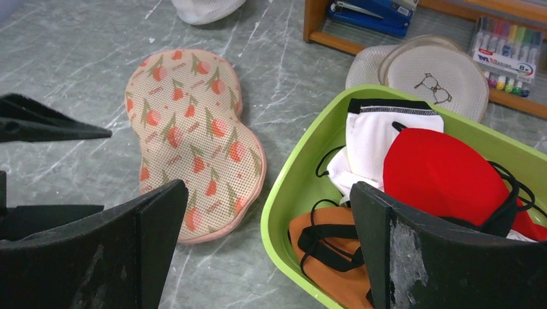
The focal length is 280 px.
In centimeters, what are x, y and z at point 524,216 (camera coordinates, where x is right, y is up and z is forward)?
(26.3, -6.8, 29.6)

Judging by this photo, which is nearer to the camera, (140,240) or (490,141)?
(140,240)

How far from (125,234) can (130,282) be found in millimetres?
18

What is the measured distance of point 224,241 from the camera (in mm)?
377

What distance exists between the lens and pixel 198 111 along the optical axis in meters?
0.398

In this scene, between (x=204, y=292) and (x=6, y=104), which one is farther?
(x=204, y=292)

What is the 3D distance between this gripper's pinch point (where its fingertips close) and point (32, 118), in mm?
219

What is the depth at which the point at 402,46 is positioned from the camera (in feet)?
1.431

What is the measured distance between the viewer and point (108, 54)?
526mm

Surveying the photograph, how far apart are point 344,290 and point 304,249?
61 mm

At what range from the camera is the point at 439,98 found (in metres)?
0.413

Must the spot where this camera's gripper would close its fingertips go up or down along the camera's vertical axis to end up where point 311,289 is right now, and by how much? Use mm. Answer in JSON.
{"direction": "down", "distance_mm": 117}

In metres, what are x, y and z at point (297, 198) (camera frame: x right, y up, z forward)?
(0.025, -0.062, 0.380)

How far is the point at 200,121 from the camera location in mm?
393

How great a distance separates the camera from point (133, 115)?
0.409 meters

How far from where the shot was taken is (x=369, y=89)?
377 mm

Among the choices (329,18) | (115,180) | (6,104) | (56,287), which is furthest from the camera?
(329,18)

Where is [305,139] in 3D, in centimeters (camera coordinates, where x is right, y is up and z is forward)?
(3.3, 1.7, 34.7)

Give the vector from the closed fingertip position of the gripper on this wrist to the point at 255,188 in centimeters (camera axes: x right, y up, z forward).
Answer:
(-2.3, -2.7, 20.5)

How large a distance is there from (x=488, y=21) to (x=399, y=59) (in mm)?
206

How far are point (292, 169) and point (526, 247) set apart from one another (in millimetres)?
297

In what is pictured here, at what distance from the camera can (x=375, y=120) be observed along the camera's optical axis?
360 millimetres

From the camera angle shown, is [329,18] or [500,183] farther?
[329,18]

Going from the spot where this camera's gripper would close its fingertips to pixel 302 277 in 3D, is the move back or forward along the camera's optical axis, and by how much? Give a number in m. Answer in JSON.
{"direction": "forward", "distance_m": 0.137}

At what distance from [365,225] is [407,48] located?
1.324 ft

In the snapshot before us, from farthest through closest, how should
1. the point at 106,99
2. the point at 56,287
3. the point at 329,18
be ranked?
the point at 329,18, the point at 106,99, the point at 56,287

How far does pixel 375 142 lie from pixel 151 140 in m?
0.303
